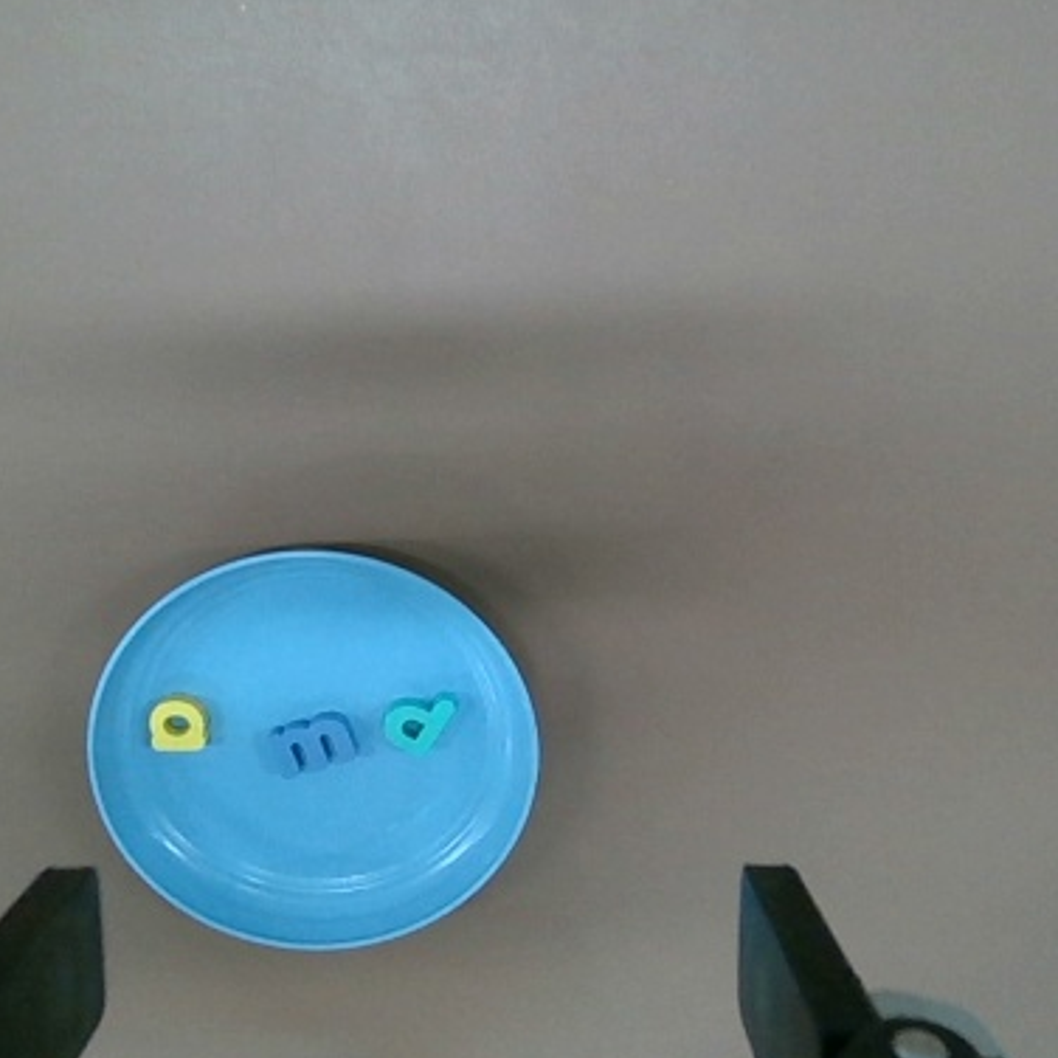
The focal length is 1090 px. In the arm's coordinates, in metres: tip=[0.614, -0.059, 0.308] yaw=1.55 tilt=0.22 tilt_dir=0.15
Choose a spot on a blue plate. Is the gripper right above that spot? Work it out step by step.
Blue plate: at (319, 741)
Where the gripper would land: (438, 402)
Offset right in the image ≈ -0.059 m
Offset up in the image ≈ -0.152 m
Image right, in the arm's axes = (cos(yaw), sin(yaw)) = (cos(1.55), sin(1.55)) = (0.021, 1.000)
Image up, in the arm's axes = (-sin(yaw), cos(yaw)) = (-1.000, 0.021)
Move = offset right × image right + offset up × image up = -0.059 × (0.021, 1.000) + (-0.152) × (-1.000, 0.021) = (0.151, -0.062) m
Goal = tip + move = (0.614, -0.059) + (0.151, -0.062) = (0.765, -0.121) m
Distance to move = √(0.151² + (-0.062)²) = 0.163 m
Lined up (within 0.02 m)? 0.163 ≥ 0.02, so no
